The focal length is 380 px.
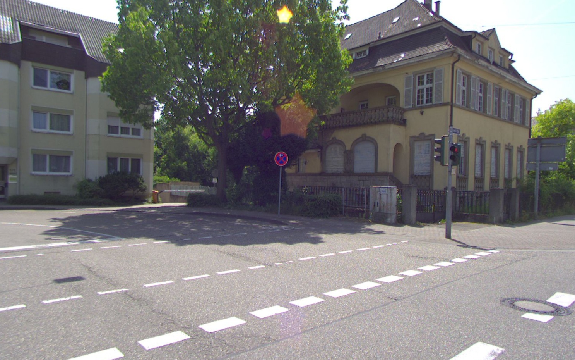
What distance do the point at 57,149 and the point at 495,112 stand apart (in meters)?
29.1

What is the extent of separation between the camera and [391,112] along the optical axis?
75.8ft

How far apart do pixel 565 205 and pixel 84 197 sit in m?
29.1

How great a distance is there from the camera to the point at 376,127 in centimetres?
2382

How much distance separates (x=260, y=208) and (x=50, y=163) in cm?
1559

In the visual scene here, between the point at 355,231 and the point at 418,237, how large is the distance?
221 centimetres

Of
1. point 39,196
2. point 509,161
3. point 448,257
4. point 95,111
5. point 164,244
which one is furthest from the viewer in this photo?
point 509,161

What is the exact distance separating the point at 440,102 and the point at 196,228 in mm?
15932

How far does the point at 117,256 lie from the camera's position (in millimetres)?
8274

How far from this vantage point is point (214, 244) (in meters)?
10.2

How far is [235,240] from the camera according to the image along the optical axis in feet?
35.9

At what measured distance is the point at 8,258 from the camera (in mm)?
7927

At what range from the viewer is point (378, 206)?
16173 mm

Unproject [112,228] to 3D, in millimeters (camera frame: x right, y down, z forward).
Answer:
(-6329, 1668, 13441)

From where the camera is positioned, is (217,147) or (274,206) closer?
(274,206)

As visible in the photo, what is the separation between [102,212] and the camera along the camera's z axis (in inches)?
755

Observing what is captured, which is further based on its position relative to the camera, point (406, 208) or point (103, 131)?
point (103, 131)

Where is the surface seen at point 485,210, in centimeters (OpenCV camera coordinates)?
(1037, 156, 2082)

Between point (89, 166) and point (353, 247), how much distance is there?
2193 centimetres

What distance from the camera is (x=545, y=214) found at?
66.3 ft

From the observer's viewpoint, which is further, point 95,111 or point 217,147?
point 95,111

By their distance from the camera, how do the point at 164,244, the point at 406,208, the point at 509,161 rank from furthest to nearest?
the point at 509,161, the point at 406,208, the point at 164,244

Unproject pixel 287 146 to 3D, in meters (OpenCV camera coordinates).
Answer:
(-0.02, -1.59, 19.14)
